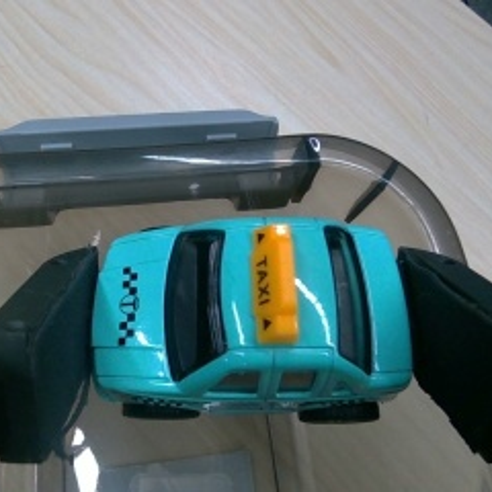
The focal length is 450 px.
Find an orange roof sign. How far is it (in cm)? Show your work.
Pixel: (279, 285)
Edge pixels: (269, 226), (277, 343)
Size in pixels = √((277 - 269)² + (343 - 226)²) = 117 px
Actual size ≈ 2.0 cm
Depth = focal length · actual size / size in pixels = 450 · 2.0 / 117 = 7.7 cm
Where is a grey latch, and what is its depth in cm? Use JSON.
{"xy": [134, 132], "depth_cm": 13.7}
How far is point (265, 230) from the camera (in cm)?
7.9
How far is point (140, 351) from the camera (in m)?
0.079
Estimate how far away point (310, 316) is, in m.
0.077
